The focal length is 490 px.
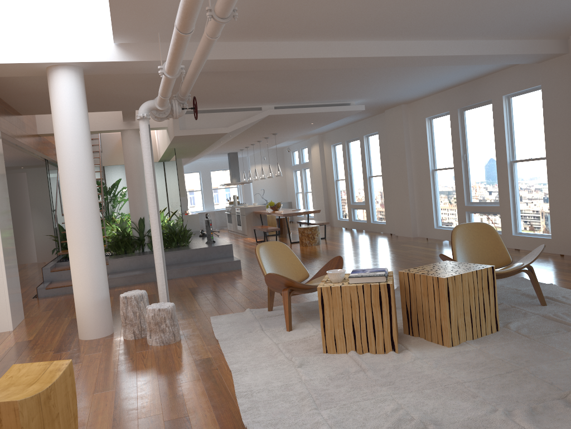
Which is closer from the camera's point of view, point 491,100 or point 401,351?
point 401,351

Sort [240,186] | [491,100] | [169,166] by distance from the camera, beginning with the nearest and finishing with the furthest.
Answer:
1. [491,100]
2. [169,166]
3. [240,186]

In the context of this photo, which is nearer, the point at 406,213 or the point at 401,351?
the point at 401,351

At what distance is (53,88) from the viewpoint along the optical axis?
15.3 feet

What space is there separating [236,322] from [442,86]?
5.70 metres

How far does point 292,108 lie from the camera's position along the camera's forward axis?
8707 millimetres

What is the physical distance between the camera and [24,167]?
39.0 feet

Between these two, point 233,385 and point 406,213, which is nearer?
point 233,385

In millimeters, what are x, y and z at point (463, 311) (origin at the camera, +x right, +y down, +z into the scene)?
(1314, 720, 3660)

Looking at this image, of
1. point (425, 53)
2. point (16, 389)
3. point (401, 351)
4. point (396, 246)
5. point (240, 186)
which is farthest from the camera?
point (240, 186)

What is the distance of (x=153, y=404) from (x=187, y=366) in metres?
0.64

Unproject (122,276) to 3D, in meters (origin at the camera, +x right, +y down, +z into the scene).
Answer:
(-2.53, 0.97, 7.69)

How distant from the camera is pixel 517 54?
6.09 metres

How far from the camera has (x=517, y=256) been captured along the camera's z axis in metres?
6.92

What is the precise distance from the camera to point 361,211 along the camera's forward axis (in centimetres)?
1277

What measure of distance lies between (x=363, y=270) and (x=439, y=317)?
66 cm

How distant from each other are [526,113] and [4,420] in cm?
733

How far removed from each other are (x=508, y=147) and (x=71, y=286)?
22.8 ft

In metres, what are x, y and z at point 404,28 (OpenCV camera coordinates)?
(1.24, -1.93, 5.13)

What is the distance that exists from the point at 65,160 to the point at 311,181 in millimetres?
11514

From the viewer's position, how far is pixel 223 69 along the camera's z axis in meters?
5.42

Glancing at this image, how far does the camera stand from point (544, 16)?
520cm

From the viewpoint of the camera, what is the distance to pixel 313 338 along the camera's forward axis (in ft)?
13.4
